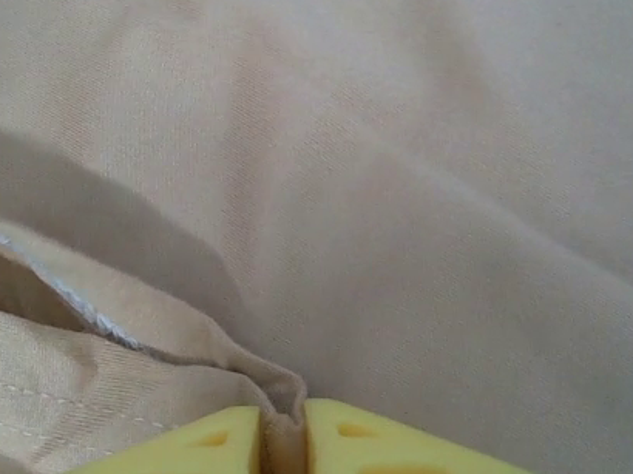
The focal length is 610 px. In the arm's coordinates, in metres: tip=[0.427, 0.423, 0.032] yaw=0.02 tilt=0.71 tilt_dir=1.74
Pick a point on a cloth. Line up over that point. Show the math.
Cloth: pixel (388, 116)
Spot straight below the gripper: (282, 431)
Gap right in the picture ≈ 0.020 m
Gap up in the picture ≈ 0.053 m
Picture right, in the arm's axes = (cos(yaw), sin(yaw)) = (cos(0.02), sin(0.02)) = (1.000, 0.020)
Picture up, in the arm's axes = (-sin(yaw), cos(yaw)) = (-0.020, 1.000)
Move = gap right × picture right + gap up × picture up = 0.020 × (1.000, 0.020) + 0.053 × (-0.020, 1.000) = (0.019, 0.053) m
Target = tip + move = (0.427, 0.423) + (0.019, 0.053) = (0.446, 0.476) m
Length of the move = √(0.019² + 0.053²) = 0.056 m
Lined up already (within 0.02 m)? 0.056 ≥ 0.02, so no
